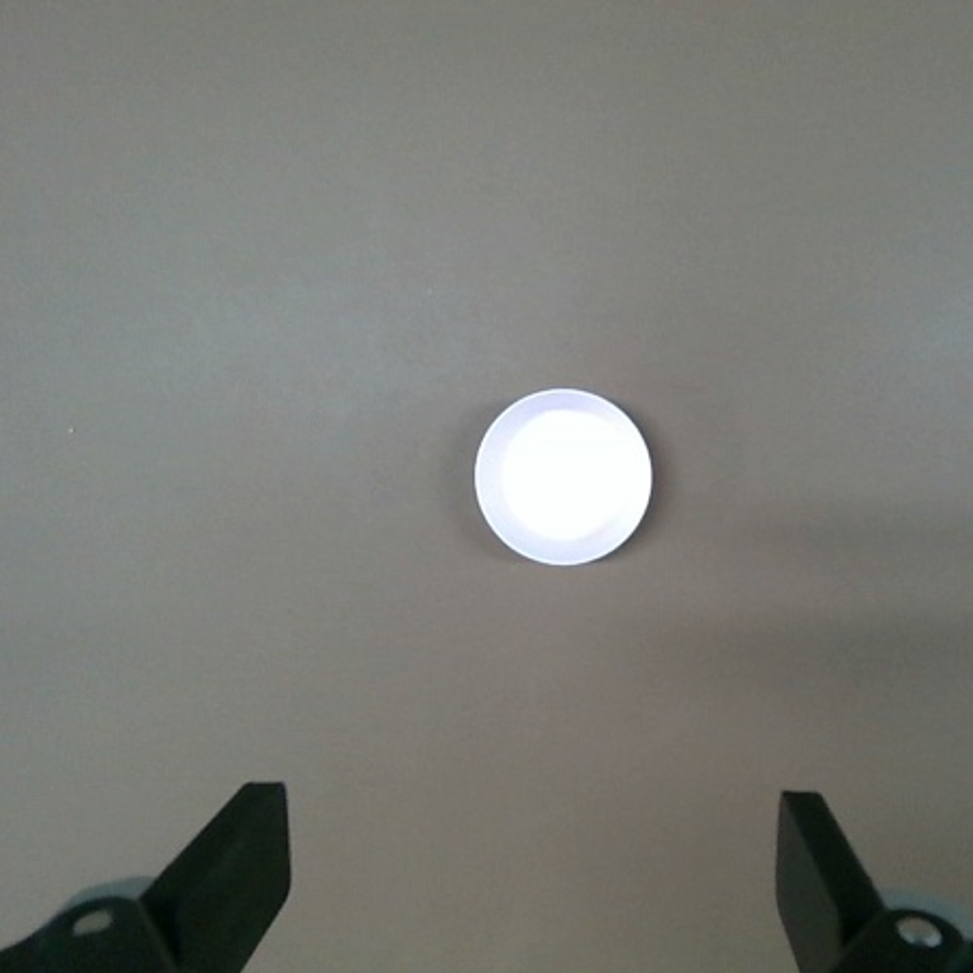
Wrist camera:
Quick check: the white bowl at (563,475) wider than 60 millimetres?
Yes.
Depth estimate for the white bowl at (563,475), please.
Looks like 60.4 centimetres.
